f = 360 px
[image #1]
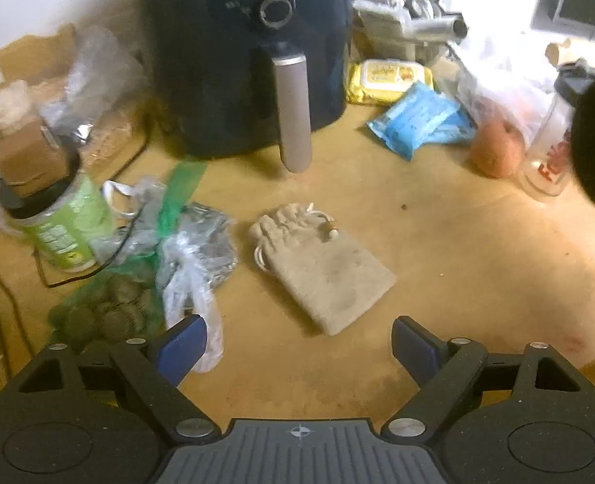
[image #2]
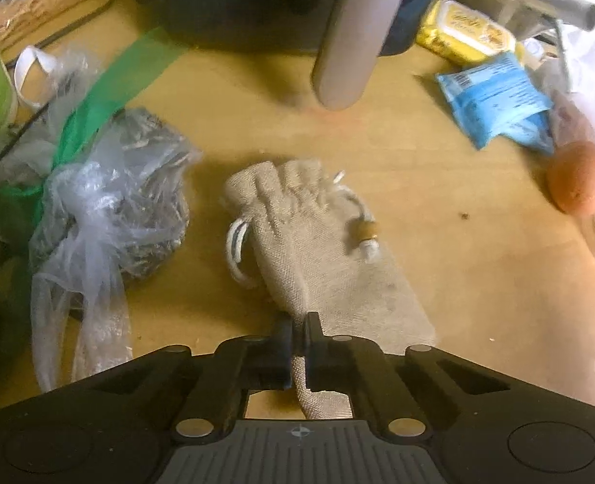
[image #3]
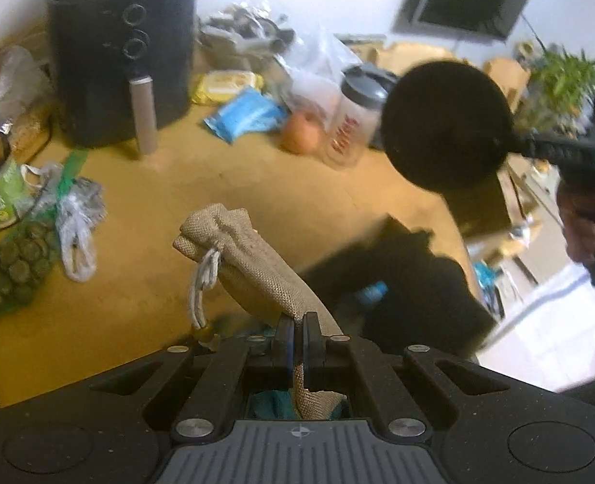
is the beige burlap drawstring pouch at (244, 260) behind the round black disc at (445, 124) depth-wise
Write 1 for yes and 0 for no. 0
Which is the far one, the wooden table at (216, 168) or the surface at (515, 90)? The surface at (515, 90)
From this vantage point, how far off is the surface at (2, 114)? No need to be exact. ~46 cm
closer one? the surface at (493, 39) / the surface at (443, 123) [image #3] The surface at (443, 123)
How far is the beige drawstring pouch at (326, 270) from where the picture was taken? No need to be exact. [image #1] ~32 cm
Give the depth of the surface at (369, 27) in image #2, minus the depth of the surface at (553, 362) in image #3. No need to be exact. -120 cm
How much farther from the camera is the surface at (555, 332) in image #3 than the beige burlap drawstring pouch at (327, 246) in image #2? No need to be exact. 129 cm
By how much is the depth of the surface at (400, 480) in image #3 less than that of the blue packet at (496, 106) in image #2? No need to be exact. 22 cm
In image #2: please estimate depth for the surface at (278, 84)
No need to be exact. ~23 cm
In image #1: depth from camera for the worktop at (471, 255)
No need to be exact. ~35 cm
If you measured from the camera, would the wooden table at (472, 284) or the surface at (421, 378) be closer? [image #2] The surface at (421, 378)
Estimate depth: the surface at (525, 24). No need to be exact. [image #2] ~29 cm
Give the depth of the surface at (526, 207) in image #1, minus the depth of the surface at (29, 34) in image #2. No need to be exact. 20 cm
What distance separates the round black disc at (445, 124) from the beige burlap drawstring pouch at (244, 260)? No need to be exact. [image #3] ~22 cm
